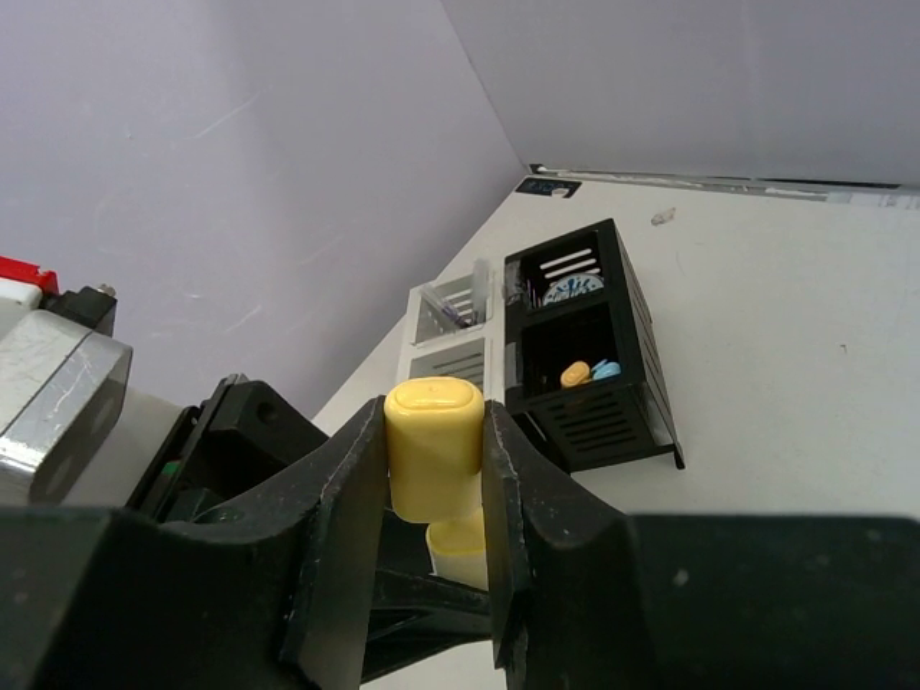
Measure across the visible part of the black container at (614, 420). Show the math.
Real size ~ 20.7 cm
Edges: (550, 241), (601, 464)
Apparent size = sqrt((601 - 550)**2 + (464 - 241)**2) = 229 px
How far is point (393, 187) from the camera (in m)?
0.78
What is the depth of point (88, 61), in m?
0.53
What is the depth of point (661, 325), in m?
0.57
